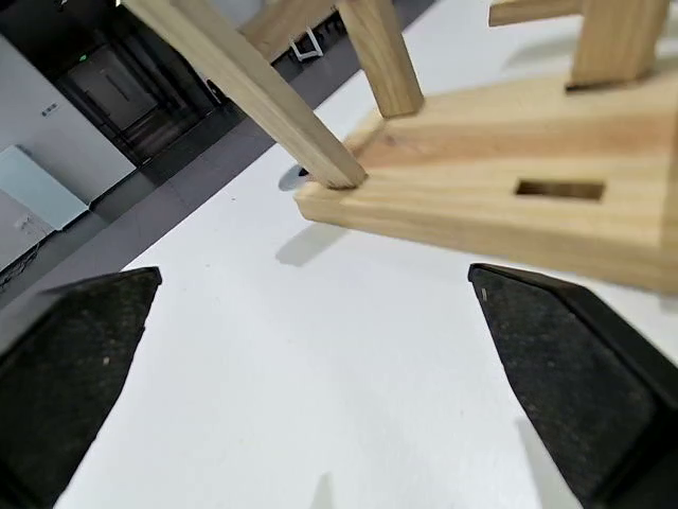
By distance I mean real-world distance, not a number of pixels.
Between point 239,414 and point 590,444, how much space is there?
19.4 centimetres

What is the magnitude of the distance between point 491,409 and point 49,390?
159mm

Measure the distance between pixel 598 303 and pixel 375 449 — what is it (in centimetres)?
12.9

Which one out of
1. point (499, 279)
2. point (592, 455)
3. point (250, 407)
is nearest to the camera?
point (592, 455)

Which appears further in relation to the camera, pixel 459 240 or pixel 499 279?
pixel 459 240

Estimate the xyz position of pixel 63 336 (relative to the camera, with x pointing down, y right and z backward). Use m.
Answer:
(0.013, -0.053, -0.062)

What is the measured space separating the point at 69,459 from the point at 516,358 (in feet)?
0.324

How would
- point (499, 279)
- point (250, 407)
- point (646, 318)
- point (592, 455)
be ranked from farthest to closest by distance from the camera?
1. point (250, 407)
2. point (646, 318)
3. point (499, 279)
4. point (592, 455)

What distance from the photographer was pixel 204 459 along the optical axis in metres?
0.193

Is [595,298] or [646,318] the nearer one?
[595,298]

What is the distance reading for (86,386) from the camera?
0.222 feet

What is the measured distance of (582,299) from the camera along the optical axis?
6.2cm

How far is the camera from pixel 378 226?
0.260 m

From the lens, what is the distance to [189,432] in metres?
0.214

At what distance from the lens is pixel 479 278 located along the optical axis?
0.299ft

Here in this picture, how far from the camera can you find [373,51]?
11.27 inches

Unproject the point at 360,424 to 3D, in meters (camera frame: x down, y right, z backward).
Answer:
(0.081, 0.012, -0.168)

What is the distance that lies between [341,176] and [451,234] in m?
0.106

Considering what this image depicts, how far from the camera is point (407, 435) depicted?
6.10 inches

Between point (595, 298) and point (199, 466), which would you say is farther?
point (199, 466)

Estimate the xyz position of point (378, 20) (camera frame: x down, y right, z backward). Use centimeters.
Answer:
(-20.4, 3.4, -26.4)

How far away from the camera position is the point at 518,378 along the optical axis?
7.8cm
